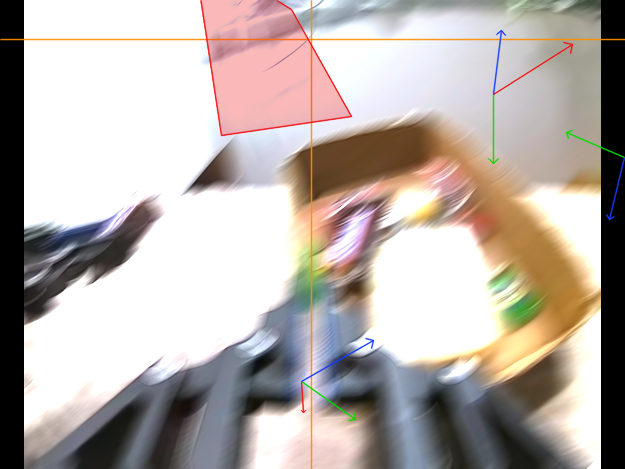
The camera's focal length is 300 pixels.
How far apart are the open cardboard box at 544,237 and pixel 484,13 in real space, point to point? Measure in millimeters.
512 mm
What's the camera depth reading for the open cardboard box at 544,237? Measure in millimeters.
166 mm
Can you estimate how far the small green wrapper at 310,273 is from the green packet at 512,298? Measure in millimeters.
161 mm
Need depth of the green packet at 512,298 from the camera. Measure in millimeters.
179 mm
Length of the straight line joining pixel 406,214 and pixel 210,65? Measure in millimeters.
660 mm
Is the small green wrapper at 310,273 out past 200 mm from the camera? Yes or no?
no
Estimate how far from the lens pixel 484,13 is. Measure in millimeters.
392 mm
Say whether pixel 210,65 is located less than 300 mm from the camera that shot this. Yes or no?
no
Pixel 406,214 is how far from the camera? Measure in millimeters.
264 mm
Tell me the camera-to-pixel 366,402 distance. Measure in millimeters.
70 mm
